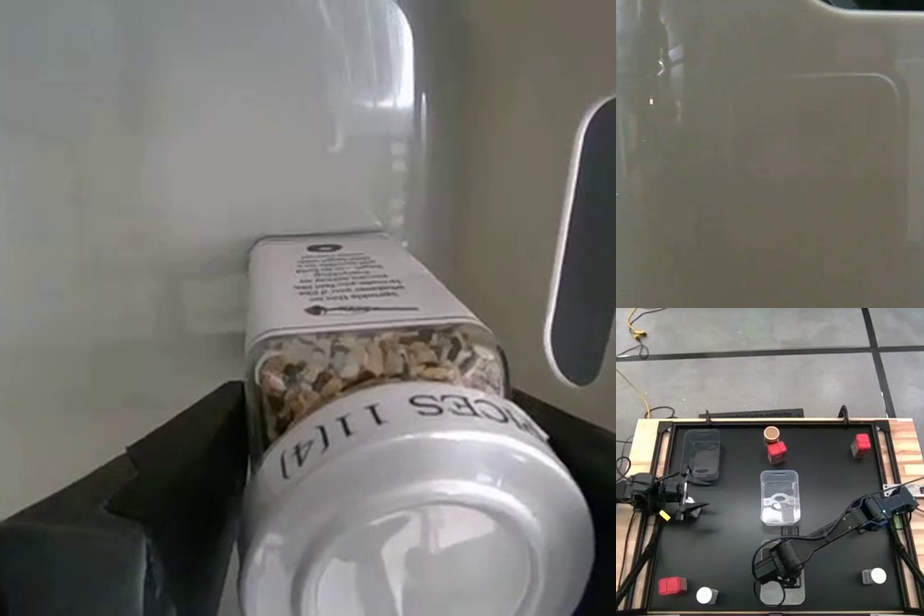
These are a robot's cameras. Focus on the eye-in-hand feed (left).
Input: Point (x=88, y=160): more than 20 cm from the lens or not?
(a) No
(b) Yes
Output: a
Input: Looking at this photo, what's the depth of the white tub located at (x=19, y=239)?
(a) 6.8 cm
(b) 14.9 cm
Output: b
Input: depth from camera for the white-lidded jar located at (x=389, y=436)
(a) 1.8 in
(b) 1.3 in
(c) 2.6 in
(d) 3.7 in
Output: c
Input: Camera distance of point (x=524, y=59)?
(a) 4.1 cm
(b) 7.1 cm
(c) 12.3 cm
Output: c
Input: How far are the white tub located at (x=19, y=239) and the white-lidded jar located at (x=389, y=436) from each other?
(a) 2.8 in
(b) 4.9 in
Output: b
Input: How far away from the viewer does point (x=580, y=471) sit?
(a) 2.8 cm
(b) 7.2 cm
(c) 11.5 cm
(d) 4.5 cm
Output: b
